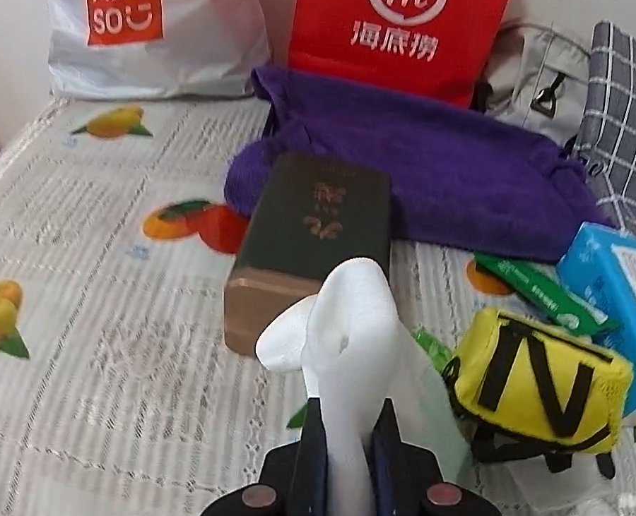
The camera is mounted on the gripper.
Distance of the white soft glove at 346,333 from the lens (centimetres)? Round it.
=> Around 12 cm
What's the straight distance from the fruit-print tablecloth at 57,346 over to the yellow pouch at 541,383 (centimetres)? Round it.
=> Around 27 cm
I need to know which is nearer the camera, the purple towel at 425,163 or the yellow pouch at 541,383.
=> The yellow pouch
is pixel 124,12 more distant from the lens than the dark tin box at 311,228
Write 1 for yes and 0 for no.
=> 1
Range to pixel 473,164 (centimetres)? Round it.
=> Around 44 cm
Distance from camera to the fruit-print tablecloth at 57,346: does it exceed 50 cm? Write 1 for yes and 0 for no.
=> 0
